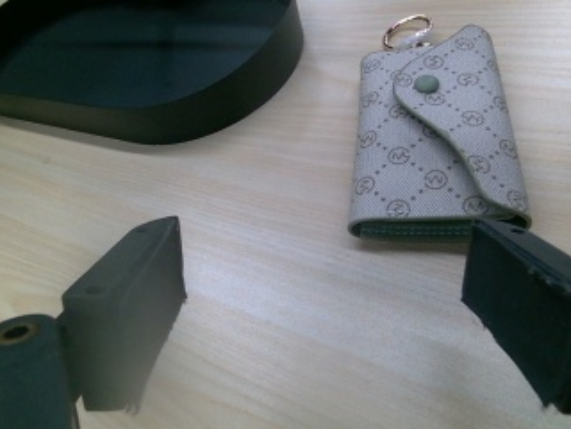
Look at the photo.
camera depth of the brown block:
No brown block in this image.
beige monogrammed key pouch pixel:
(432, 145)
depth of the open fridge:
Not in the image.
